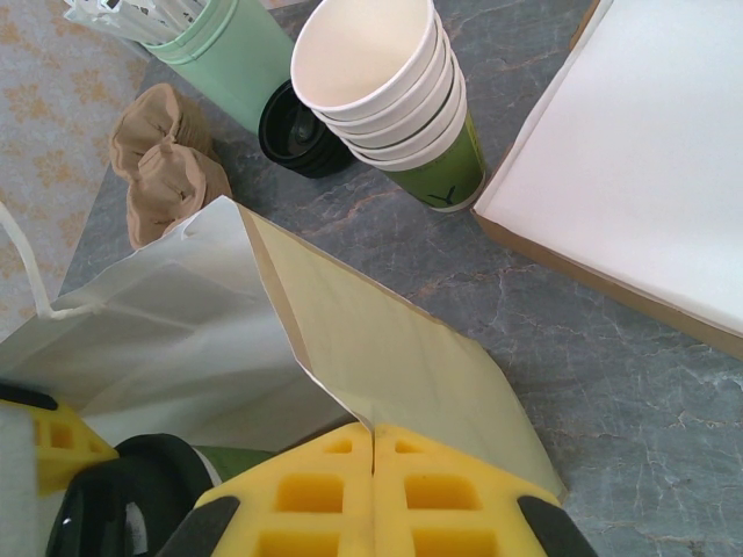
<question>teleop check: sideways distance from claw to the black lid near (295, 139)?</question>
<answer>left 3.1 inches</answer>
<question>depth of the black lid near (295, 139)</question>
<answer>17.5 inches</answer>
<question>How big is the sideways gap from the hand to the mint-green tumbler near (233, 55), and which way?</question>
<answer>left 5.1 inches</answer>
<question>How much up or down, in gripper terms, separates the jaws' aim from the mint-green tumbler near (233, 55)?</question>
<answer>up 2.9 inches</answer>
